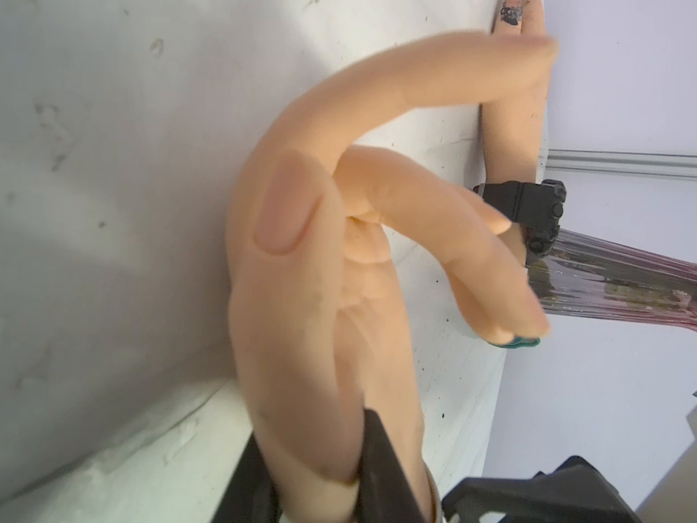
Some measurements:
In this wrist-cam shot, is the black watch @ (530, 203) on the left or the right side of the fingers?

right

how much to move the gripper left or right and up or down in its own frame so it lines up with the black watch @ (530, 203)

right by 14.9 cm, then down by 2.1 cm

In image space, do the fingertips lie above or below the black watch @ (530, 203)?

below

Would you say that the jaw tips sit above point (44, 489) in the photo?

yes

